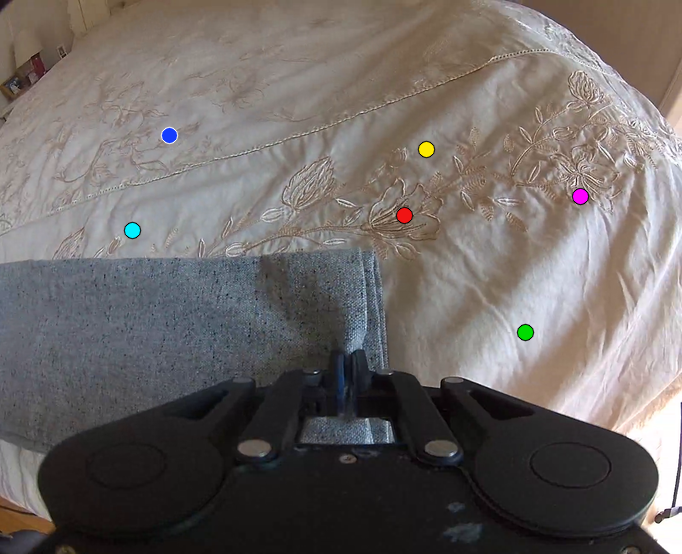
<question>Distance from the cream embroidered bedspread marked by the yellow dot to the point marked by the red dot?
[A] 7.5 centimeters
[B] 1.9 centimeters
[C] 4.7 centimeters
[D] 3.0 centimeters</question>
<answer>[A]</answer>
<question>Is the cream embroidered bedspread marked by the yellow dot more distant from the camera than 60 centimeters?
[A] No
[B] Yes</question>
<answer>[A]</answer>
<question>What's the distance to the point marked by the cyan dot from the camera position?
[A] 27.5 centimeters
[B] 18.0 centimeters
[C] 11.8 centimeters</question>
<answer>[A]</answer>
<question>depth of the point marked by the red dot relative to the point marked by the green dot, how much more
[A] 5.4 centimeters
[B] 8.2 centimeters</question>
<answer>[A]</answer>
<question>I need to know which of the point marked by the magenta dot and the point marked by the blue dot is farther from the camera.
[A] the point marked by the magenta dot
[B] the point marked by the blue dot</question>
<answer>[B]</answer>
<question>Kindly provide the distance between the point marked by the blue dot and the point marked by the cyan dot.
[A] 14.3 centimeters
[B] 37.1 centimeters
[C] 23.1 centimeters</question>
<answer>[A]</answer>
